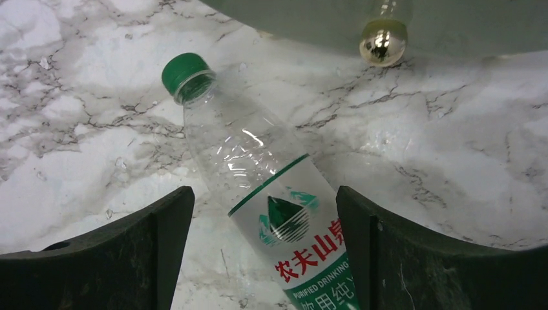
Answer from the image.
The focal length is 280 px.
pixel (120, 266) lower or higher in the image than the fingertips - lower
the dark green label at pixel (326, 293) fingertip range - 6 cm
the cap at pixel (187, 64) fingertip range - 11 cm
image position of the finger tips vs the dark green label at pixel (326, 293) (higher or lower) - higher
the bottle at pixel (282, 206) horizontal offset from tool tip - 1 cm right
